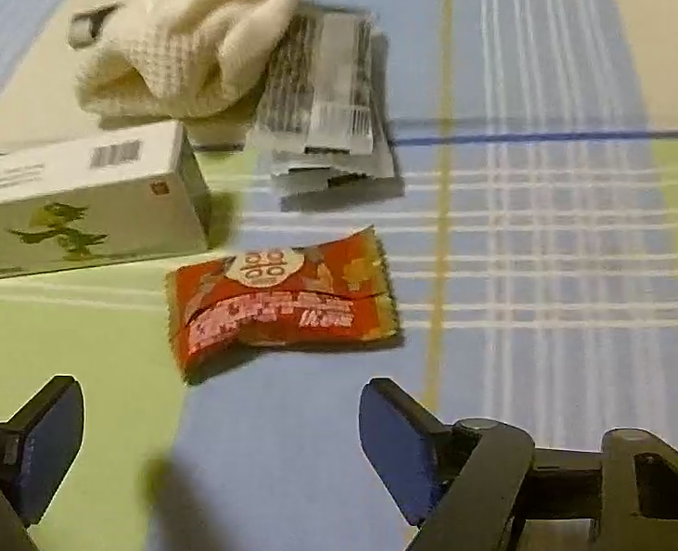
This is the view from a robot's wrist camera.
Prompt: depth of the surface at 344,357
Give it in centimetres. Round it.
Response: 20 cm.

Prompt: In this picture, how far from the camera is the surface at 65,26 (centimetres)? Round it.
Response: 34 cm.

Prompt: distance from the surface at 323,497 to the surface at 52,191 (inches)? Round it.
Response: 5 in.

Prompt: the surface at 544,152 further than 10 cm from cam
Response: Yes.

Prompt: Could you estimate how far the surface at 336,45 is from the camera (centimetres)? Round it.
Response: 25 cm.

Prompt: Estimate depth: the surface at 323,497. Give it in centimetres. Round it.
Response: 18 cm.

